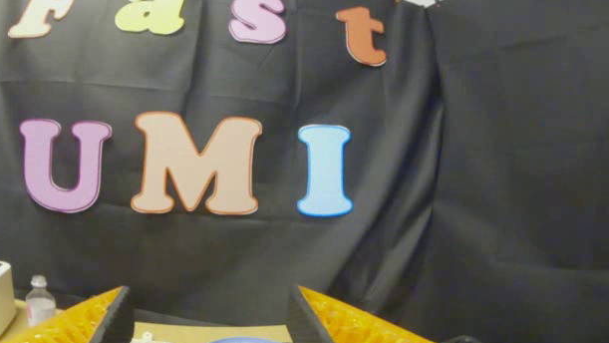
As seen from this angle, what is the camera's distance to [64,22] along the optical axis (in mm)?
778

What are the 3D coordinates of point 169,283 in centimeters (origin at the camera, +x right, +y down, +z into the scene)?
(-36.0, 36.9, 81.3)

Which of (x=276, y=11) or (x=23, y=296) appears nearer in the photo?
(x=23, y=296)

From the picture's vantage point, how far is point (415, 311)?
3.037 feet

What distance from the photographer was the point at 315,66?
1.00m

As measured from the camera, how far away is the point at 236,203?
886mm

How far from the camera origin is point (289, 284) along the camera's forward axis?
0.87 metres

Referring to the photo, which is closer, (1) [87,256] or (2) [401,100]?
(1) [87,256]

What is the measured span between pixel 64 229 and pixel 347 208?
0.83 m

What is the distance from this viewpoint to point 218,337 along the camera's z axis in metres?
0.65

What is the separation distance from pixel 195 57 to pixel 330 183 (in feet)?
1.97

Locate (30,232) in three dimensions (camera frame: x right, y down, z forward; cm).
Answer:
(-78.6, 22.3, 69.6)

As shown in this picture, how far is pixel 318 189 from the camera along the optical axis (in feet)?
3.09

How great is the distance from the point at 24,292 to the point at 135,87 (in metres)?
0.83

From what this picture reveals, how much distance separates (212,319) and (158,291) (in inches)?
7.16

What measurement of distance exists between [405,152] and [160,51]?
0.83 meters

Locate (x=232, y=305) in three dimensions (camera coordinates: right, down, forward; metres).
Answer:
(-0.182, 0.438, 0.840)

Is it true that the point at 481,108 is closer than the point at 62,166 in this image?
No

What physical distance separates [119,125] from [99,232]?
36.6cm

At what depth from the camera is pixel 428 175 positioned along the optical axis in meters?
1.00

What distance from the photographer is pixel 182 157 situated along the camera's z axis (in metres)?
0.86
